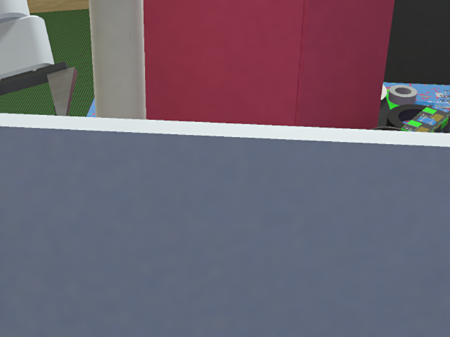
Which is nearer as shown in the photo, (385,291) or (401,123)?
(385,291)

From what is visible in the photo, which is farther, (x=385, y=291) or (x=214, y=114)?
(x=214, y=114)

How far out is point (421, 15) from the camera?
6.116ft

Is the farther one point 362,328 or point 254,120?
point 254,120

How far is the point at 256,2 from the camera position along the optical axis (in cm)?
111.3

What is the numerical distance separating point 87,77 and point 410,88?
2374 mm

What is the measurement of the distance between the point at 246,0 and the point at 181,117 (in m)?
0.256

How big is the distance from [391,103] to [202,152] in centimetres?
104.2

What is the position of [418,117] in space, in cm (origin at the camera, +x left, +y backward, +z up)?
(-27.5, -115.5, 7.3)

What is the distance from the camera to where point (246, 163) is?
0.604 meters

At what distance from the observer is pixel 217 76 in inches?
47.91

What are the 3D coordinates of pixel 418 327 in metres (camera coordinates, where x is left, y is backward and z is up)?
(-0.162, -0.679, -0.133)

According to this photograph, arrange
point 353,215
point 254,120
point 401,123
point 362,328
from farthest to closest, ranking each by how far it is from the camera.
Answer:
point 401,123
point 254,120
point 362,328
point 353,215

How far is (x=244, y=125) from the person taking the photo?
1.994ft

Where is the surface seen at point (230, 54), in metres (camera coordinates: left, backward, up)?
(-0.009, -1.182, 0.167)

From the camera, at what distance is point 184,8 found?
120.3 centimetres

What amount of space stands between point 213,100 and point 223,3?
0.529ft

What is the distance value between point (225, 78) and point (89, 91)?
248.6 centimetres

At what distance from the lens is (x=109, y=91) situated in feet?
3.356

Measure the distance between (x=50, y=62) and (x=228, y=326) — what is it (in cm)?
29.1

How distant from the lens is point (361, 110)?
1314 mm

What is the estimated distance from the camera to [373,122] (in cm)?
137.0

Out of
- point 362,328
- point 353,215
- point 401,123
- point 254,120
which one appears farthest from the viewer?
point 401,123
